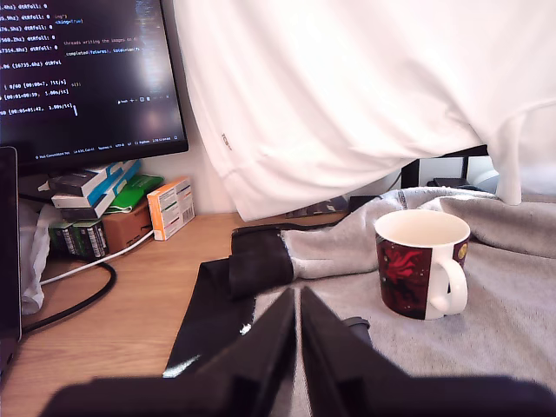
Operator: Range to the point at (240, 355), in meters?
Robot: Maybe 0.087 meters.
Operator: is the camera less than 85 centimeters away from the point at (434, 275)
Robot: Yes
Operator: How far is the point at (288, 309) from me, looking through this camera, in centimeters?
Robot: The point at (288, 309) sits about 11.1 centimeters away.
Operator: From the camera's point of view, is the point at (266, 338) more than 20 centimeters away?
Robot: No
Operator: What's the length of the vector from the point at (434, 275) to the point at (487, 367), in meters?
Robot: Just about 0.080 meters.
